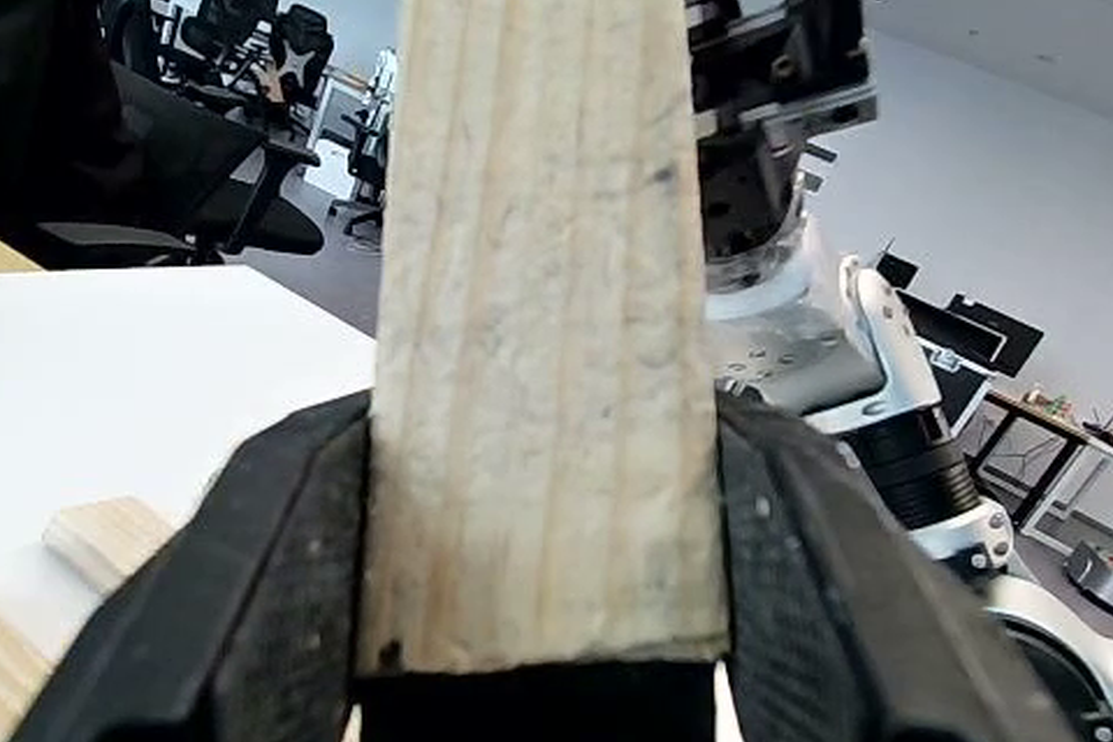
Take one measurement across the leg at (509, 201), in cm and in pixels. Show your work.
True span: about 3.9 cm
Edges: (388, 201), (699, 201)
Span in pixels = 699 - 388 = 311 px
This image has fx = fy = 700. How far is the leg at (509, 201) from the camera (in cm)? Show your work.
Distance from the camera = focal length * true span / span in pixels = 700 * 3.9 / 311 = 8.8 cm
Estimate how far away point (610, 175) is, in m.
0.086
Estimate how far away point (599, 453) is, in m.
0.080
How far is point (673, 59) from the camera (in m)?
0.090
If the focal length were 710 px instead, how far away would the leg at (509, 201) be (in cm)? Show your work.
Distance from the camera = focal length * true span / span in pixels = 710 * 3.9 / 311 = 8.9 cm
